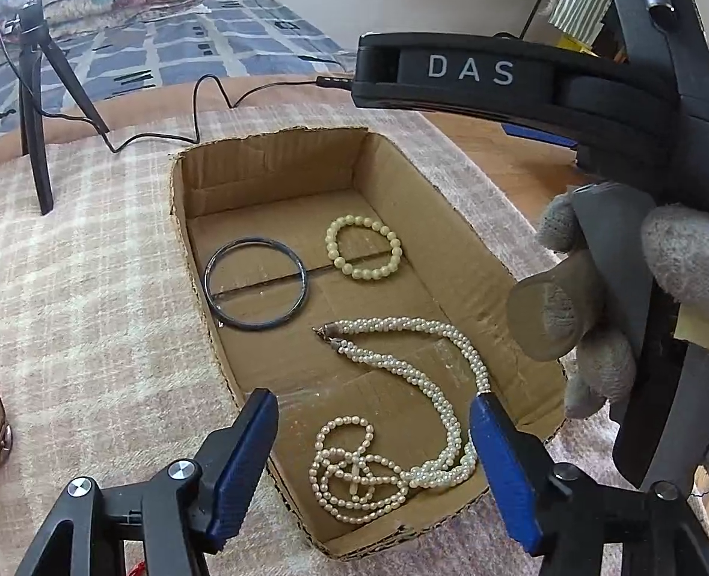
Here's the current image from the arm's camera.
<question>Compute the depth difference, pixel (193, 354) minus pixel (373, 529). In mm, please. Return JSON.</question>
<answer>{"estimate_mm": 62}</answer>
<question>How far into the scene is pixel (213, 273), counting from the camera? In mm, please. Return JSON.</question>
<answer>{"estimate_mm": 239}</answer>
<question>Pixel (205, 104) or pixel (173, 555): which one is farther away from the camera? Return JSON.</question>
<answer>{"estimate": "pixel (205, 104)"}</answer>
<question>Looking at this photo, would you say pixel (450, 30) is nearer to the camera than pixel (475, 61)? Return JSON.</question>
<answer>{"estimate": false}</answer>
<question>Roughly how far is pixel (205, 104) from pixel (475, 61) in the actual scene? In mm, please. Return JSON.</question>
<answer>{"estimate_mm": 424}</answer>
